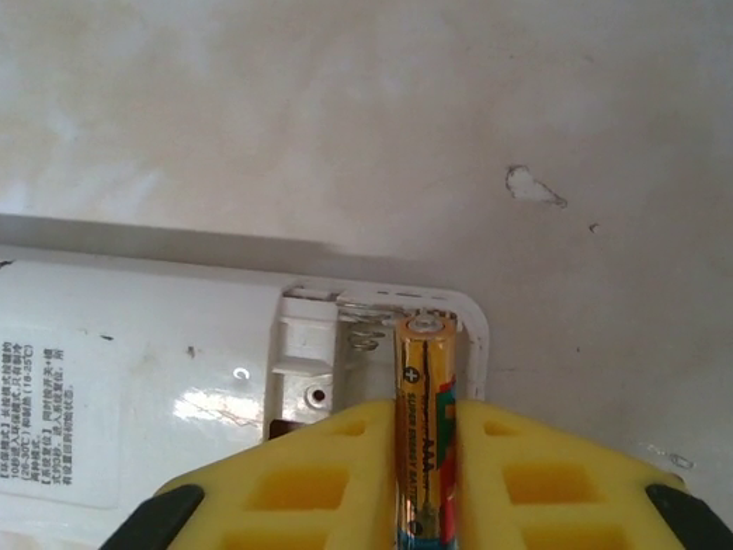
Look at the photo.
1. Which would be the incorrect pick if the instruction was 'take the one on the right in this view', the held battery at pixel [426, 355] or the remote at pixel [129, 361]?
(a) the held battery
(b) the remote
(b)
2. Suppose the held battery at pixel [426, 355] and the remote at pixel [129, 361] switched positions. On which side of the held battery at pixel [426, 355] would the remote at pixel [129, 361] then be, right or left?
(a) left
(b) right
(b)
